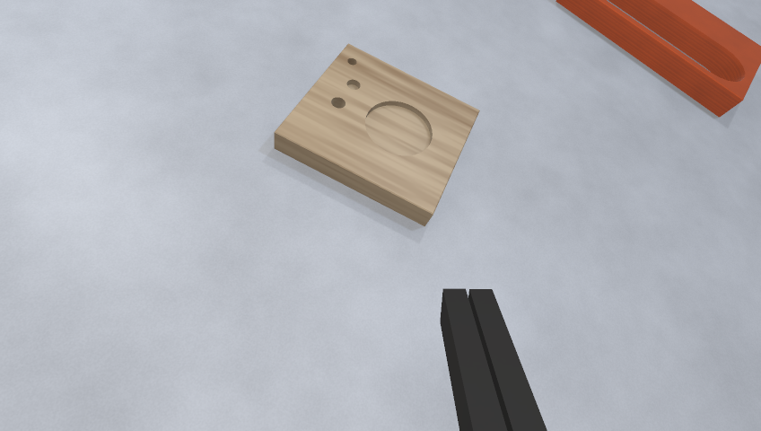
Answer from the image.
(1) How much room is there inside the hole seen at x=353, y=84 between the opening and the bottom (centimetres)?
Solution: 0.4
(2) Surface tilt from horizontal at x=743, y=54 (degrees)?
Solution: 0
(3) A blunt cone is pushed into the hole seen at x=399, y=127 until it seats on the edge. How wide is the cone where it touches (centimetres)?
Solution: 3.7
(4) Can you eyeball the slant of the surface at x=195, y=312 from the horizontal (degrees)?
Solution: 0
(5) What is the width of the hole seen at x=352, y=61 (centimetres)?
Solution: 0.5
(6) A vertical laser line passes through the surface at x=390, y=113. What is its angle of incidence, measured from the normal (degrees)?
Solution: 0
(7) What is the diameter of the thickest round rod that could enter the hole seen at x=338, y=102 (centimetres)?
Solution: 0.8
